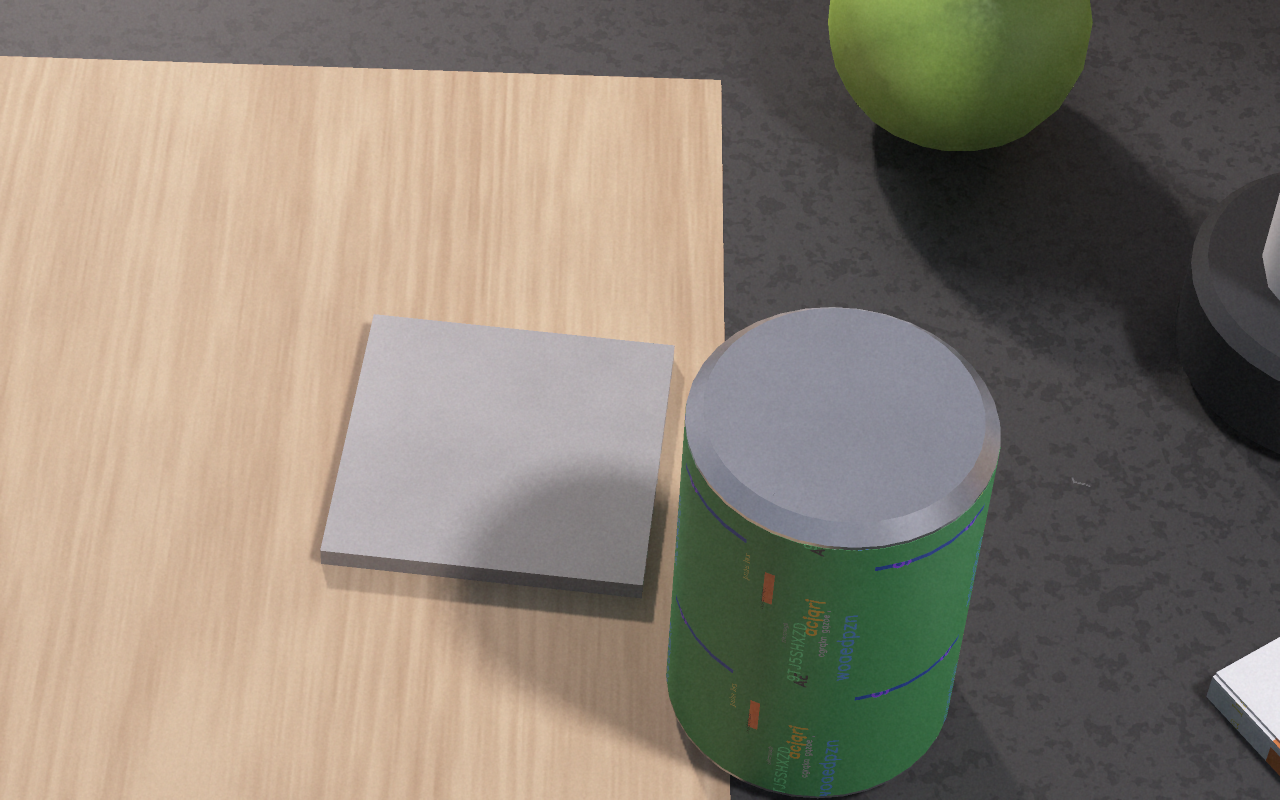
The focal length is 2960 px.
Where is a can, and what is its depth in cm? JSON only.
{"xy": [826, 547], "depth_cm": 66.9}
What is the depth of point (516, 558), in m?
0.790
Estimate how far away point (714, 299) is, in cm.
86.3
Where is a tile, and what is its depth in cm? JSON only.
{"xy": [502, 456], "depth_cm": 81.3}
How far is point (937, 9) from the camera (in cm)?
85.5
